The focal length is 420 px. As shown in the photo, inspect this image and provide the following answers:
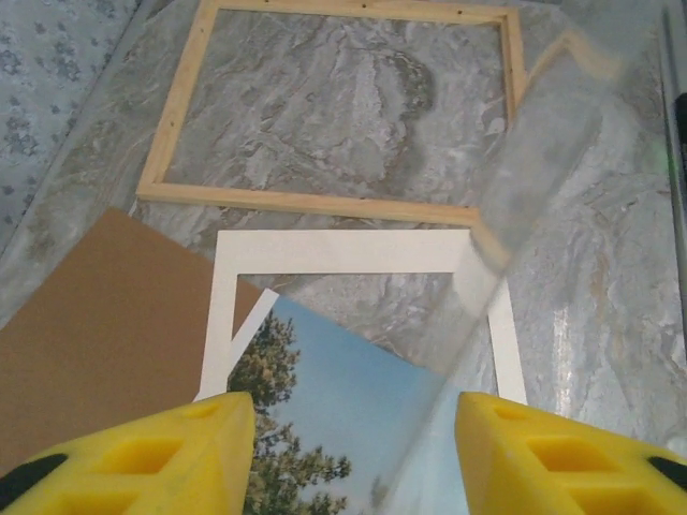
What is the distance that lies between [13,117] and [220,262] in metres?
0.28

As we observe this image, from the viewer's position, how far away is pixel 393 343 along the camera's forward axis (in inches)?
16.12

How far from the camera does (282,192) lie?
1.523 ft

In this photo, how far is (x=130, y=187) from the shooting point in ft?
1.57

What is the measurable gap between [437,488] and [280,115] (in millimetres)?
438

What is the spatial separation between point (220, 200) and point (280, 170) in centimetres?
7.8

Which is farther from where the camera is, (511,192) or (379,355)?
(511,192)

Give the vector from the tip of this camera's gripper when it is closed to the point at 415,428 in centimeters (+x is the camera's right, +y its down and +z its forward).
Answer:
(5.9, 11.9, 28.6)

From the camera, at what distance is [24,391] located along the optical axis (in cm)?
39.2

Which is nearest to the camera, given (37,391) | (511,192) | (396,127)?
(37,391)

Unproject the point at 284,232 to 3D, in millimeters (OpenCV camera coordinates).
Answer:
(-69, -28, 455)

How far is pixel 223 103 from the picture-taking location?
1.730 feet

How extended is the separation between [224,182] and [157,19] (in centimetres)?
30.0

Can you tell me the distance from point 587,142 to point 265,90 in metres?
0.40

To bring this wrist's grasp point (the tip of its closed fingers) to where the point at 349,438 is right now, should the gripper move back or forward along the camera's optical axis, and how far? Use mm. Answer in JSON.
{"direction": "forward", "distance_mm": 283}

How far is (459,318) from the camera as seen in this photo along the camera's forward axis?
41.9 centimetres

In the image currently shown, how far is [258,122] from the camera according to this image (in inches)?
20.27

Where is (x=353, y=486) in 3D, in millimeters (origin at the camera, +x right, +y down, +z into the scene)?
(4, 197, 361)

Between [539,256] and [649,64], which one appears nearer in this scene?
[539,256]

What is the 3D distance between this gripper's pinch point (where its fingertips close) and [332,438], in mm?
310

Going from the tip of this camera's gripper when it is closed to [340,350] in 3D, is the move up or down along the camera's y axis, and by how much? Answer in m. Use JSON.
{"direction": "down", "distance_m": 0.054}

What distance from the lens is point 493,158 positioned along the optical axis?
1.619ft

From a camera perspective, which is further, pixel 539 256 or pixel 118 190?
pixel 118 190

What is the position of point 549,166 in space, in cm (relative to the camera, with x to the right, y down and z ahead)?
(23.3, -10.6, 48.8)

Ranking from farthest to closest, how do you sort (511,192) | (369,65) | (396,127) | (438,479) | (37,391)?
1. (369,65)
2. (396,127)
3. (511,192)
4. (37,391)
5. (438,479)

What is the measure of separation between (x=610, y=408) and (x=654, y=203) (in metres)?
0.24

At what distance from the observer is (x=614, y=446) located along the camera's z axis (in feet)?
0.22
